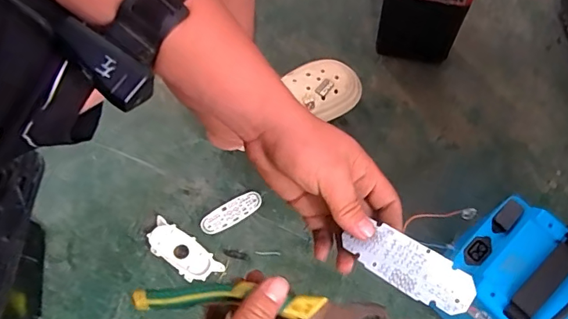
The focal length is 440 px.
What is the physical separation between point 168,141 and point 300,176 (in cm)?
63.0

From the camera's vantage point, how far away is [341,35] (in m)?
0.966

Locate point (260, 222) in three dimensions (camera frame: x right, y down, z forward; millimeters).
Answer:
(-38, 117, 849)

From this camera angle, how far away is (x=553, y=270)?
20.16 inches

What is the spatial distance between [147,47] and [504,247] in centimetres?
47.7

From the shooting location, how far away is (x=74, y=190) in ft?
2.964

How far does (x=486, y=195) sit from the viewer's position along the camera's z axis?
82.5cm

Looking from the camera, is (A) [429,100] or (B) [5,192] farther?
(A) [429,100]

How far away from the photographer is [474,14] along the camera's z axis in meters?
0.974

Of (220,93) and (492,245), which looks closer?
(220,93)

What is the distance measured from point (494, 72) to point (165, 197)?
728 millimetres

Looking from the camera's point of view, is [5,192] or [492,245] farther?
[5,192]

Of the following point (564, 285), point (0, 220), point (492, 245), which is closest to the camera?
point (564, 285)

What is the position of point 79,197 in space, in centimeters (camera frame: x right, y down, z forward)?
(-36.7, 7.0, 90.0)

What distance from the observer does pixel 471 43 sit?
95.7cm

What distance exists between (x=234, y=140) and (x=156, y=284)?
28.9cm

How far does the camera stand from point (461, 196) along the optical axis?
2.758ft

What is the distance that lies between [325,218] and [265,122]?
10.1cm

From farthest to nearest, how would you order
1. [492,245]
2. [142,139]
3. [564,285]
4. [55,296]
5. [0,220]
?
[142,139], [55,296], [0,220], [492,245], [564,285]

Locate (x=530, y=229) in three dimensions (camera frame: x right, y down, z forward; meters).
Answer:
(0.323, 0.092, 0.539)

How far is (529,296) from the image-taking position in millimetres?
503

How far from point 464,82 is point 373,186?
2.157 ft

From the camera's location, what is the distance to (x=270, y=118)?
0.334 meters
